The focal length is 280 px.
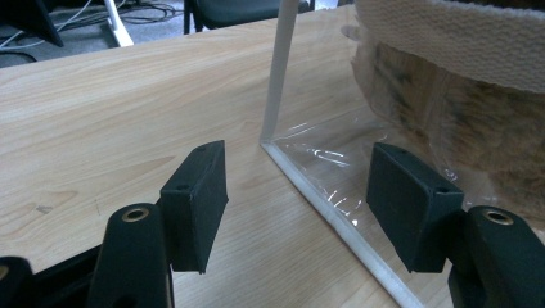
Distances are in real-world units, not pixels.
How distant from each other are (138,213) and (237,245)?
12.7 cm

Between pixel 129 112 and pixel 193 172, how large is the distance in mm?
219

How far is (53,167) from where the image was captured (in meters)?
0.21

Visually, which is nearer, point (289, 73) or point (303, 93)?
point (303, 93)

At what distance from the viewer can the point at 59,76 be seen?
0.29 metres

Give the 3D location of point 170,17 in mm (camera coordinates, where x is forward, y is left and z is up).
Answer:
(1702, 628, 842)

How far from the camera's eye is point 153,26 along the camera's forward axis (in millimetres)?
1612

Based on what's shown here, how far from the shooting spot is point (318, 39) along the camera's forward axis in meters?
0.39

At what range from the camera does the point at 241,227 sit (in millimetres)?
194

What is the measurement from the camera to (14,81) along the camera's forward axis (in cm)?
27.8

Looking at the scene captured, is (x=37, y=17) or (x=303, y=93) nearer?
(x=303, y=93)

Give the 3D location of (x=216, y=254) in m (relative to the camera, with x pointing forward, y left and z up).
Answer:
(0.180, 0.036, -0.065)

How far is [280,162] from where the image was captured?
0.753ft

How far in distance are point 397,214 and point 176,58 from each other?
0.32 meters

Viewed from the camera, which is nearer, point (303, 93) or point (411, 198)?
point (411, 198)

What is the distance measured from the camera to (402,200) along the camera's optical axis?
8.1 cm
